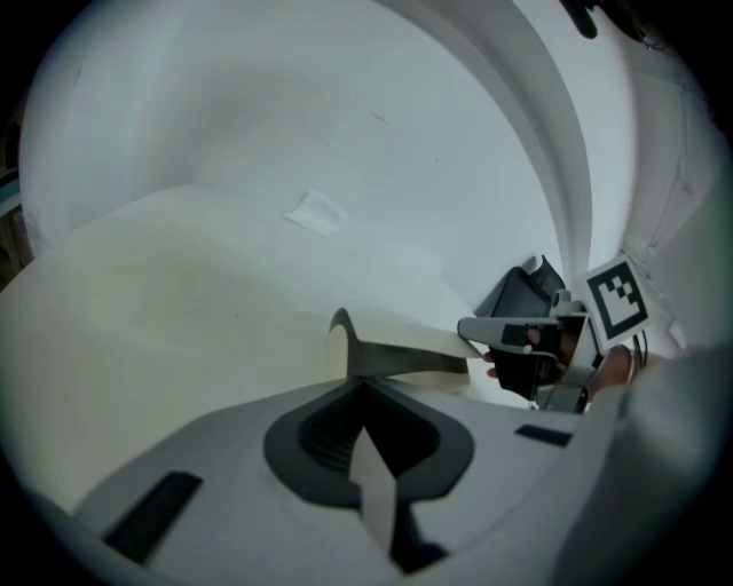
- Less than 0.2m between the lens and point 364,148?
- nope
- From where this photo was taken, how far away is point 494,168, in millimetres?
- Point 494,168 sits about 394mm away.
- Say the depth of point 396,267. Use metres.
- Depth: 0.432m.
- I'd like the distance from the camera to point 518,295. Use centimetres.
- Depth: 75.3cm.
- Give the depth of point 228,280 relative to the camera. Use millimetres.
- Maybe 145mm.
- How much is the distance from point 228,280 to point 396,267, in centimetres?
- Just about 36.2cm.
